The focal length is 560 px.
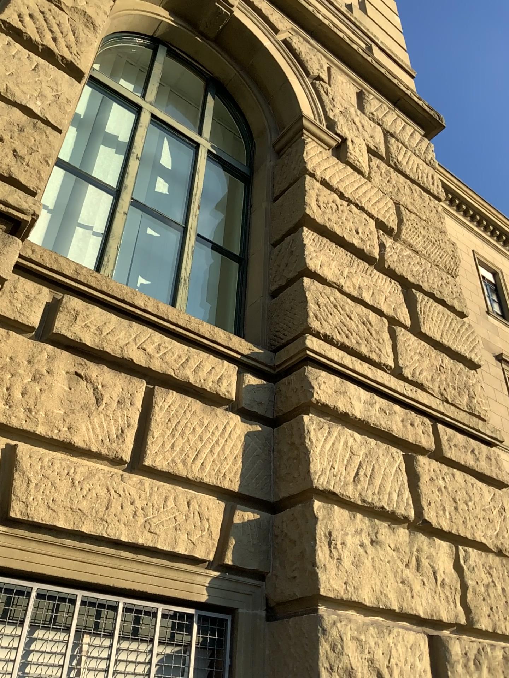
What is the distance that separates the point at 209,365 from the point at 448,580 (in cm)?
178

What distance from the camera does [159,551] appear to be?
257cm

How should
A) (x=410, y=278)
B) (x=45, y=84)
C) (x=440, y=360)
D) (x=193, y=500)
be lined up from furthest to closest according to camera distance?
(x=410, y=278) > (x=440, y=360) > (x=45, y=84) > (x=193, y=500)

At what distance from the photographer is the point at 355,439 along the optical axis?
329 centimetres

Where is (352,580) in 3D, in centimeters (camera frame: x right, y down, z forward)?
(48, 119, 271)

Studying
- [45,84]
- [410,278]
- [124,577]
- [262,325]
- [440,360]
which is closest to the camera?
[124,577]

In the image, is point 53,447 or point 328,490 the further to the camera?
point 328,490

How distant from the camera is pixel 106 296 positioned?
2.99m

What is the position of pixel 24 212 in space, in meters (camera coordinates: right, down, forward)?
(-1.05, -0.55, 2.58)

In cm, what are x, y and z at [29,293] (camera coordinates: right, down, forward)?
(-109, -19, 273)

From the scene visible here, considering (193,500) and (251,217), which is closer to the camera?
(193,500)

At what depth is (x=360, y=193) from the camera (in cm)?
485

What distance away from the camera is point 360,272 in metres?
4.20

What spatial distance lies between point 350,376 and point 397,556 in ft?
3.52

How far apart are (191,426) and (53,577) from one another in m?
0.97

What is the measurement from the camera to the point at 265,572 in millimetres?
2859

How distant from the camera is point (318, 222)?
4125mm

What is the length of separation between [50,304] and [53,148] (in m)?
0.80

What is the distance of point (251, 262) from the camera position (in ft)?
14.3

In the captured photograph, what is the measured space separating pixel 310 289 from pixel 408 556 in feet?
5.62

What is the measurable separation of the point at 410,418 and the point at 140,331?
1.86 metres

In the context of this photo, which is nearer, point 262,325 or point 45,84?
point 45,84

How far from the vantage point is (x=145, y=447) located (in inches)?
109
